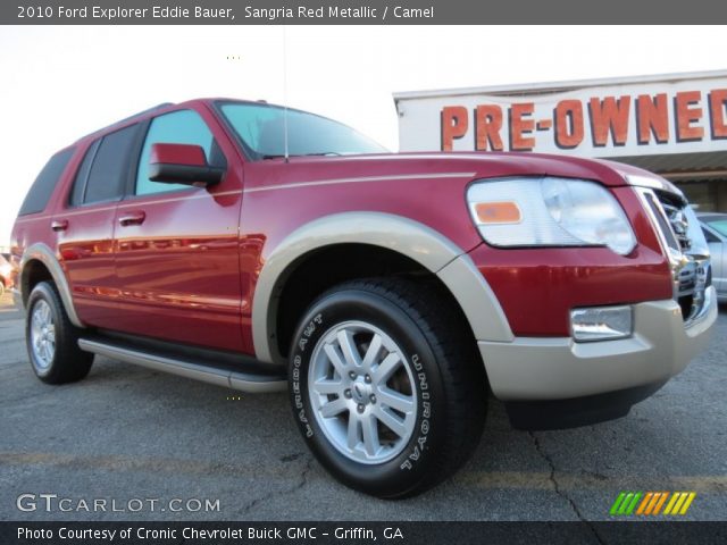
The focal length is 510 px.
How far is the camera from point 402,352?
1855mm

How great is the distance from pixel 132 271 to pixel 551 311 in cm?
239

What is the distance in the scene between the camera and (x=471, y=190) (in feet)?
5.81

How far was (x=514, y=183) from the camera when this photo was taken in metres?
1.74

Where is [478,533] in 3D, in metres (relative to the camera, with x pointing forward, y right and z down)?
(1.73, 0.39, 0.89)

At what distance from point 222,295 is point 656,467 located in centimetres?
209

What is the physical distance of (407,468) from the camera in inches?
71.9

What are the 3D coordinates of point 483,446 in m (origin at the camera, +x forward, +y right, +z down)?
(2.44, 0.58, 0.84)

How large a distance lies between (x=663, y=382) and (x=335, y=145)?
2077 mm

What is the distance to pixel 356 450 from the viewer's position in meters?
2.03

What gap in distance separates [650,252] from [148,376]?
11.9 ft

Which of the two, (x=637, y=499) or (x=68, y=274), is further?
(x=68, y=274)

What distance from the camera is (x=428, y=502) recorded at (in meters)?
1.92

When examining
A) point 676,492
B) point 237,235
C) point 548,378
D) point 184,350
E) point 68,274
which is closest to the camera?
point 548,378

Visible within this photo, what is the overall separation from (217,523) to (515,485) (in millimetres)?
1163

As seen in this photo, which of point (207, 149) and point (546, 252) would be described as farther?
point (207, 149)

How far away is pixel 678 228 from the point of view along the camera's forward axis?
2109 mm

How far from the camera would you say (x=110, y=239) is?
3.16 meters

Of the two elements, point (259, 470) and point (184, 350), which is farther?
point (184, 350)

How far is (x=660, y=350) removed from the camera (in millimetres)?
1688

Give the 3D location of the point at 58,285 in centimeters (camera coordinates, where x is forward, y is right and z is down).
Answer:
(375, -225, 10)

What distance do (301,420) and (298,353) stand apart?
0.94ft

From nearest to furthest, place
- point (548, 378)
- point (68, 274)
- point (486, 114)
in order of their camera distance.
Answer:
point (548, 378) < point (68, 274) < point (486, 114)
